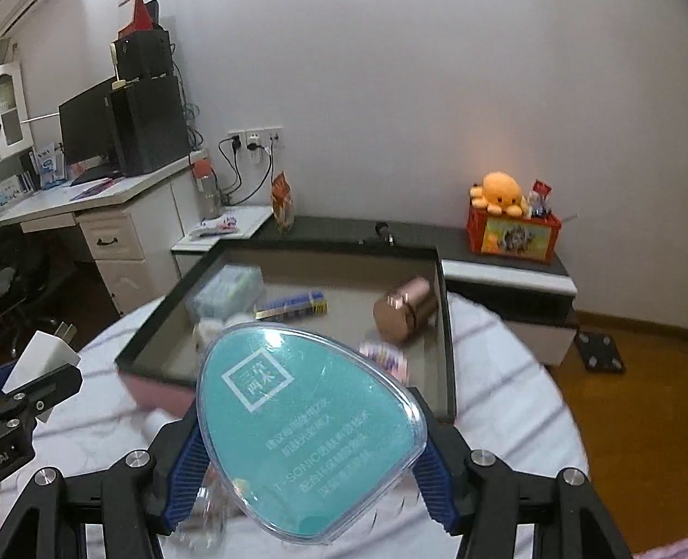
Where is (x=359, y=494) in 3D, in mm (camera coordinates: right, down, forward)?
(5, 49, 67)

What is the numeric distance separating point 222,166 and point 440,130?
0.92 metres

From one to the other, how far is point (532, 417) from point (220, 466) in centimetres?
27.8

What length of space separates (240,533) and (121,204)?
110.8 centimetres

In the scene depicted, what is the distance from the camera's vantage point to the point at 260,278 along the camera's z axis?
0.40 m

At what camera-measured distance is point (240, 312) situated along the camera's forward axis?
1.190 feet

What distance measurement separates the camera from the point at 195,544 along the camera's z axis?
0.537 ft

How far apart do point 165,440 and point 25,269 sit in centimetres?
201.1

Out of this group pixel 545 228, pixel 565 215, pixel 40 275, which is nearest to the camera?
pixel 545 228

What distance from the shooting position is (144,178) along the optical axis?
100.4 centimetres

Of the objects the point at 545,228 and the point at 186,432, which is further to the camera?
the point at 545,228

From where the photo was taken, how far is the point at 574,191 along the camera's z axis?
3.677ft

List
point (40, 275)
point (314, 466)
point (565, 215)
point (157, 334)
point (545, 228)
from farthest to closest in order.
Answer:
1. point (40, 275)
2. point (565, 215)
3. point (545, 228)
4. point (157, 334)
5. point (314, 466)

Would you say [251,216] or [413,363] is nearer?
[413,363]

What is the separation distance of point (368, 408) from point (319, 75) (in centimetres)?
130.2

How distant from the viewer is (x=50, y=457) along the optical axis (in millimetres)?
193

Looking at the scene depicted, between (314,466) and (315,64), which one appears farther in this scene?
(315,64)

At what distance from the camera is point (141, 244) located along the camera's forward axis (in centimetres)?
101.8

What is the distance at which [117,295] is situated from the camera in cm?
116.0

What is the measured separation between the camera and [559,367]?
3.858 feet

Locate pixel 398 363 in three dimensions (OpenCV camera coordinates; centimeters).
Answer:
(4.7, 7.0, 27.9)

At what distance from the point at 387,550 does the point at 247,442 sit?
17.3 centimetres

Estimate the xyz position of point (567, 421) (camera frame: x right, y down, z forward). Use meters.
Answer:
(0.212, 0.123, 0.242)
